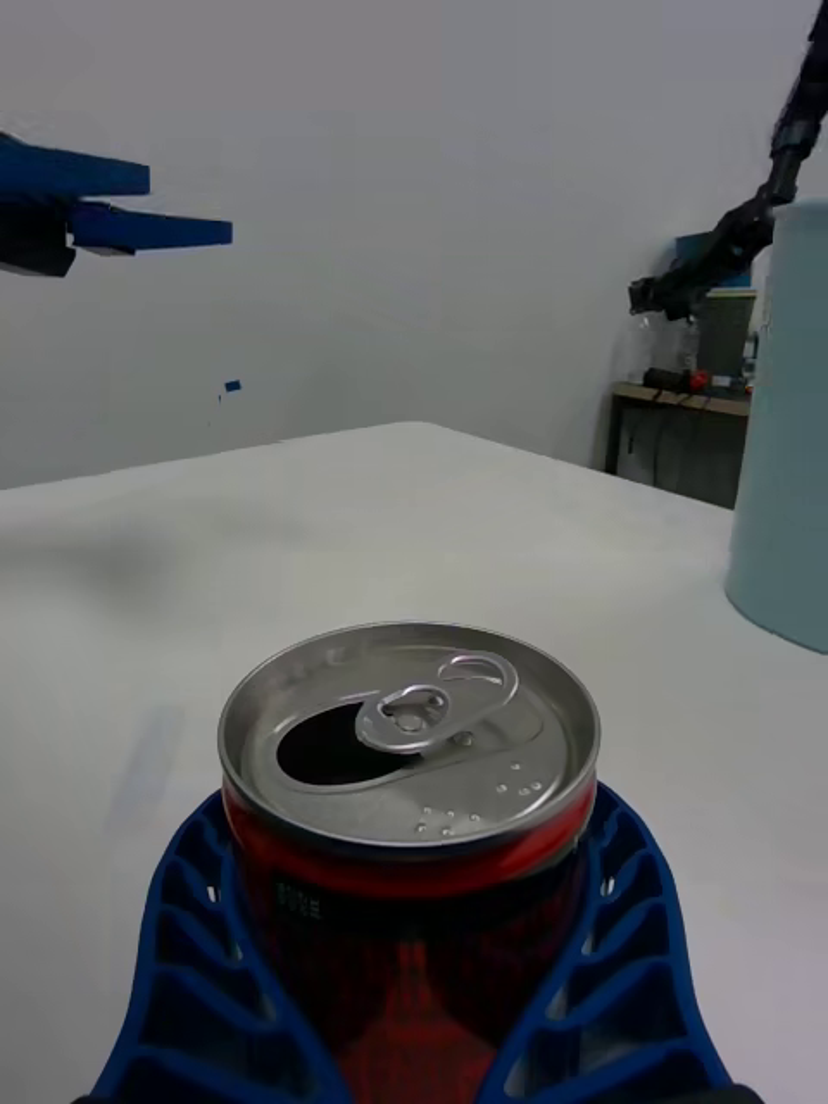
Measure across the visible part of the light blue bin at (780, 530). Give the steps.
Real span ≈ 21.8 cm
Edges: (777, 225), (777, 632)
Apparent span = 632 − 225 = 407 px
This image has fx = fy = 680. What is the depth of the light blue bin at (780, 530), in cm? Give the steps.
Distance = focal length × real span ÷ apparent span = 680 × 21.8 ÷ 407 = 36.4 cm
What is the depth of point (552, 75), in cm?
148.4
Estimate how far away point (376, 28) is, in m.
1.252
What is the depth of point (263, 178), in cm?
122.3
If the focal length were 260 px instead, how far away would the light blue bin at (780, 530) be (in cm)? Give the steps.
Distance = focal length × real span ÷ apparent span = 260 × 21.8 ÷ 407 = 13.9 cm
